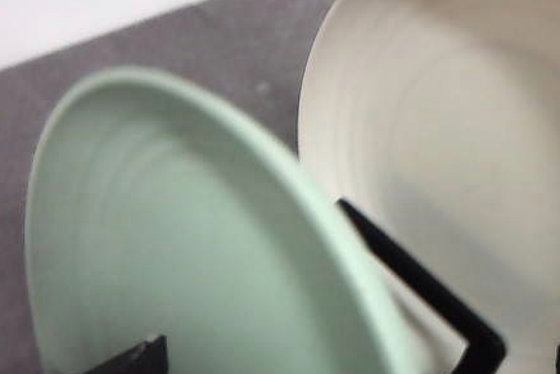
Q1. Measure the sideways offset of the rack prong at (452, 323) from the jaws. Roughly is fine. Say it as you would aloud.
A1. right four centimetres

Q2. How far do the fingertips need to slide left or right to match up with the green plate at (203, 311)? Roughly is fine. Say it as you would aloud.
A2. left six centimetres

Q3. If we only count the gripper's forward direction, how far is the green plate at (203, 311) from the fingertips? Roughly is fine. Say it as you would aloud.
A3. seven centimetres

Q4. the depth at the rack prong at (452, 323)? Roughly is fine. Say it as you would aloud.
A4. twenty-seven centimetres

